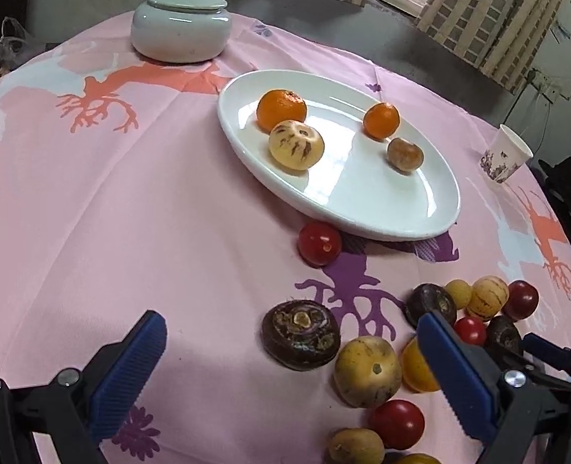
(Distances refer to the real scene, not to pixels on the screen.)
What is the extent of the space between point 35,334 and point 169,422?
85mm

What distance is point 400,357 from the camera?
0.186 metres

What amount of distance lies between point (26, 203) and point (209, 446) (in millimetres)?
190

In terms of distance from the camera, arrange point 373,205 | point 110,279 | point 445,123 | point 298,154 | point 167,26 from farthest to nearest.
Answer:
1. point 445,123
2. point 167,26
3. point 373,205
4. point 298,154
5. point 110,279

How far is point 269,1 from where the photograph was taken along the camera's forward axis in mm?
808

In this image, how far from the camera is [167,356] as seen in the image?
145 mm

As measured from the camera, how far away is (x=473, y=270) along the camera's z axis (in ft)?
0.883

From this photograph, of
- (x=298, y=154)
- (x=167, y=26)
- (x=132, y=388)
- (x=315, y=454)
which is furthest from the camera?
(x=167, y=26)

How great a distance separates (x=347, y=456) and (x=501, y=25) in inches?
43.07

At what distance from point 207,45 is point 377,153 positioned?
24.8cm

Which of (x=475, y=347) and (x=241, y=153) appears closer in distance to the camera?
(x=475, y=347)

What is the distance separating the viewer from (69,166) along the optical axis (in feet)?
0.621

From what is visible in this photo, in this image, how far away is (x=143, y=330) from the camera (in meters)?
0.095

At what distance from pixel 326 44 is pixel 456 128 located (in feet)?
2.075

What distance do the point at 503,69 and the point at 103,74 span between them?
109.4cm

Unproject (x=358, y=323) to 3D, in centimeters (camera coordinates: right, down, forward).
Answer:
(4.7, 6.0, 19.4)

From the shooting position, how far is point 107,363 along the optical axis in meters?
0.075

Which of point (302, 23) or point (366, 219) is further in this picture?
point (302, 23)

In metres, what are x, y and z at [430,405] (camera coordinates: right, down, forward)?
(0.096, 0.117, 0.169)

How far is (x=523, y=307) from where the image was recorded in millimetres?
228

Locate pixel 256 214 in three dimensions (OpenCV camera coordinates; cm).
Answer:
(-2.1, -1.3, 22.3)

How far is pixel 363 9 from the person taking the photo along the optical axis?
800 mm
